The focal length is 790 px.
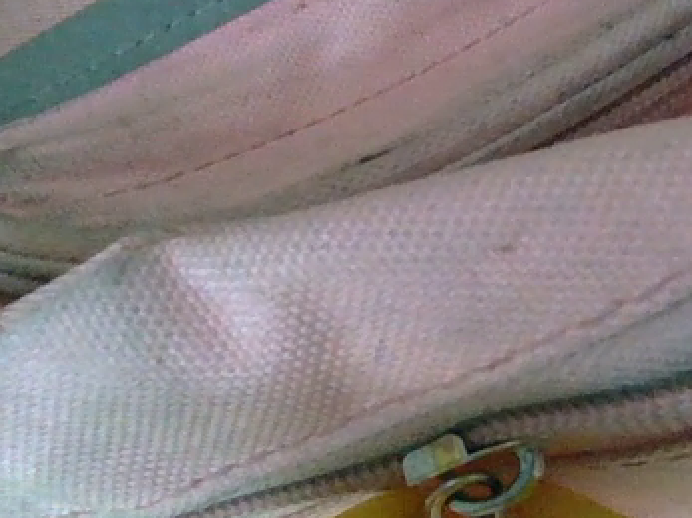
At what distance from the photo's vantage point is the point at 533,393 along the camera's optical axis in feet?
0.259

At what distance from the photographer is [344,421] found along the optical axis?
3.15 inches

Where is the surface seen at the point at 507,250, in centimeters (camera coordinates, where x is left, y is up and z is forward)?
(-1.5, 0.1, 7.2)

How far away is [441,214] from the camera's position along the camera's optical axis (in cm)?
7.2

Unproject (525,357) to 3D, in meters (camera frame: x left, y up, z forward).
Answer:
(-0.017, -0.009, 0.074)

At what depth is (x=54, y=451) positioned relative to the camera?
8.3cm

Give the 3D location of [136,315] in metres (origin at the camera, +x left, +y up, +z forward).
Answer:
(0.019, -0.005, 0.076)

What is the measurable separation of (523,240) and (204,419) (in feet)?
0.118

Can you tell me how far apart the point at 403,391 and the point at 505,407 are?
0.012 m

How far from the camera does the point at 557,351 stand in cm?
7.4

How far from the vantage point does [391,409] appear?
0.258ft

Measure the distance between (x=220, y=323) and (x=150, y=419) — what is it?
0.042ft

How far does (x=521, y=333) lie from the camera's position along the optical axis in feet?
0.242

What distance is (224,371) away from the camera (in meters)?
0.078

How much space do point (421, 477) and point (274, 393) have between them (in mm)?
19

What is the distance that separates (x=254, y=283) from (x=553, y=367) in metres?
0.030

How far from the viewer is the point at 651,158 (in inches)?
2.77
